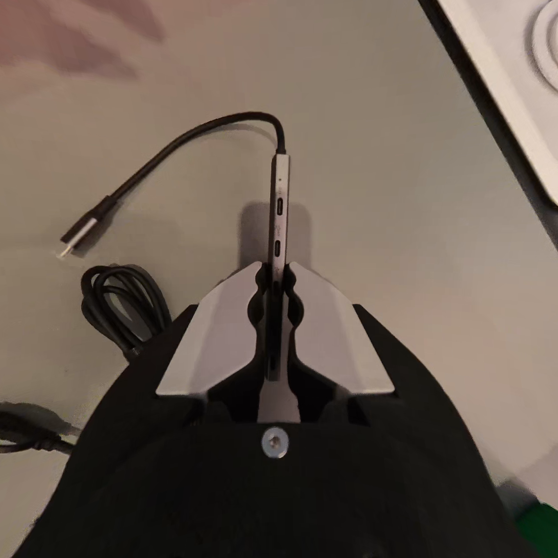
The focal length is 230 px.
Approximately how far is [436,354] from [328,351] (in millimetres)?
131

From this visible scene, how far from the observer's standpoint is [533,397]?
167mm

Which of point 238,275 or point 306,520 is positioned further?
point 238,275

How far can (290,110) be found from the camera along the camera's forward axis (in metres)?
0.17

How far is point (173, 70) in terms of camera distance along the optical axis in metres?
0.16

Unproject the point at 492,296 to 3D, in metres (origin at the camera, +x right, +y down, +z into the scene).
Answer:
(0.155, 0.013, 0.169)

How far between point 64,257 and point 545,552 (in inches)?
13.24

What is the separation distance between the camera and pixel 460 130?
0.576ft

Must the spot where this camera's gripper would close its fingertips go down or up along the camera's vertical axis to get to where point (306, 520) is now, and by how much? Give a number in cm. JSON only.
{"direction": "down", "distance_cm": 4.8}

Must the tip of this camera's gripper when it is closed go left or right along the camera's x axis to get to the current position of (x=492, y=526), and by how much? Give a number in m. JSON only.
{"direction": "right", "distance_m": 0.040}

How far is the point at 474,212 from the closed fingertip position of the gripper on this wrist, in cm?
15.3

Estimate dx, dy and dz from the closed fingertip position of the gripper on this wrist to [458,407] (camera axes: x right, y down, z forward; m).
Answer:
(0.125, 0.096, 0.016)

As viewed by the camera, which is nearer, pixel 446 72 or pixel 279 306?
pixel 279 306

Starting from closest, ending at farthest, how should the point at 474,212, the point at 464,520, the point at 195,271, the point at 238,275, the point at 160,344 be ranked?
1. the point at 464,520
2. the point at 160,344
3. the point at 238,275
4. the point at 195,271
5. the point at 474,212

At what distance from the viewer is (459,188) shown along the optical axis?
173 mm

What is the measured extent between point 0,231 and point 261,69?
0.651 feet

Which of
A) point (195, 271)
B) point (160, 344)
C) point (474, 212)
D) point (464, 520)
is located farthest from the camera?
point (474, 212)

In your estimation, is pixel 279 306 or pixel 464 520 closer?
pixel 464 520

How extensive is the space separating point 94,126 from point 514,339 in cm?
32.3

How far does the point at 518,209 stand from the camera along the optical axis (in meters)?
0.18

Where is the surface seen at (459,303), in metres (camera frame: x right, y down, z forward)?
(0.129, 0.017, 0.167)

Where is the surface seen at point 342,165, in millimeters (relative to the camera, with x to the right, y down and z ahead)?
(45, -81, 166)

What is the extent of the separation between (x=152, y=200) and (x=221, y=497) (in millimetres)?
159

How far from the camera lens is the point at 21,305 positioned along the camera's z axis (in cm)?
14.1

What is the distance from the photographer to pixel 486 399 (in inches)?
6.44

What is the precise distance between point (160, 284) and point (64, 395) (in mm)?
85

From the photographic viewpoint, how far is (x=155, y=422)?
0.06 meters
